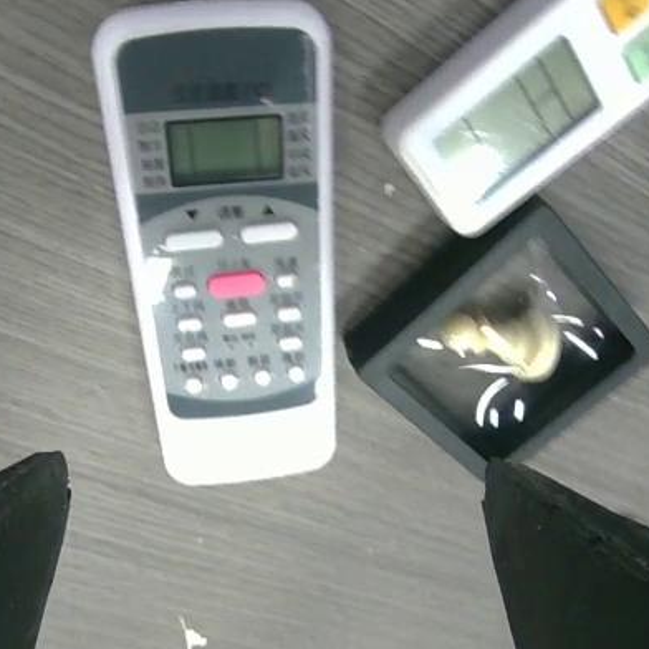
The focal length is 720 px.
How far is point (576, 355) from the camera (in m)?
0.221
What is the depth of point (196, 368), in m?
0.200
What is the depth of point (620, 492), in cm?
27.4
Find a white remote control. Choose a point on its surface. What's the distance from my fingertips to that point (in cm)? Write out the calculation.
Where the fingertips would meet: at (271, 474), depth ≈ 14.9 cm
White remote control: at (211, 65), depth ≈ 16.0 cm
Ahead = object depth - fingertip depth = 16.0 - 14.9 = 1.1 cm
Right of the fingertips ≈ -1.4 cm
Down from the fingertips ≈ -9.0 cm
Straight-line distance = √(ahead² + right² + down²) = √(1.1² + (-1.4)² + (-9.0)²) = 9.2 cm
